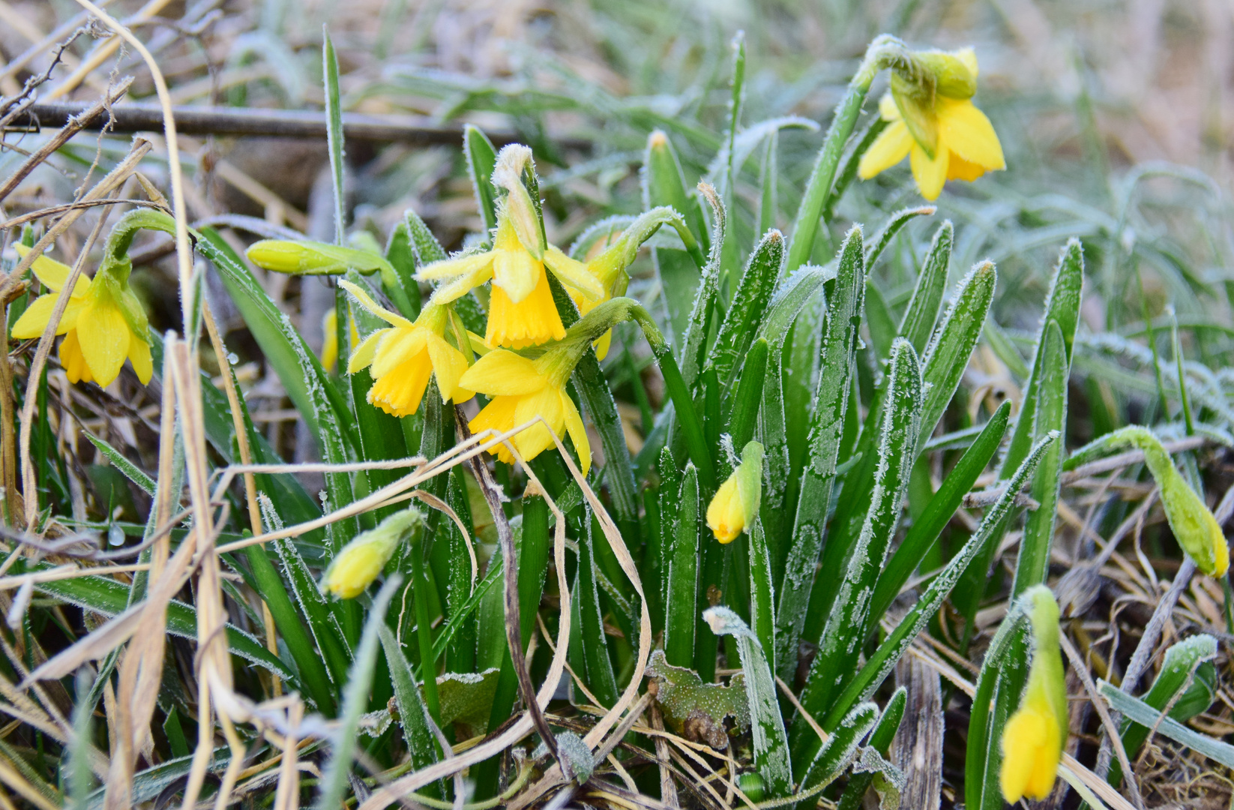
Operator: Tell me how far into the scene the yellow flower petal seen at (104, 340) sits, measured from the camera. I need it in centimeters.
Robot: I'd estimate 25.3 cm.
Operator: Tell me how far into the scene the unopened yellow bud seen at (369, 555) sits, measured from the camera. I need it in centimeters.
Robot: I'd estimate 21.3 cm.
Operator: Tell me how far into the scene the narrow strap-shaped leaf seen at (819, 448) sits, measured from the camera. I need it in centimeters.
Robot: I'd estimate 26.2 cm.
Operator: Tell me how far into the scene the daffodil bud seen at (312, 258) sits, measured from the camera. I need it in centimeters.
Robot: I'd estimate 25.8 cm.
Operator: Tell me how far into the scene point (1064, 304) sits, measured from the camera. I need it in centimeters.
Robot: I'd estimate 27.4 cm.
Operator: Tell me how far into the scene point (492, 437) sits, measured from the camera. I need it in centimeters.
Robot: I'd estimate 24.2 cm.
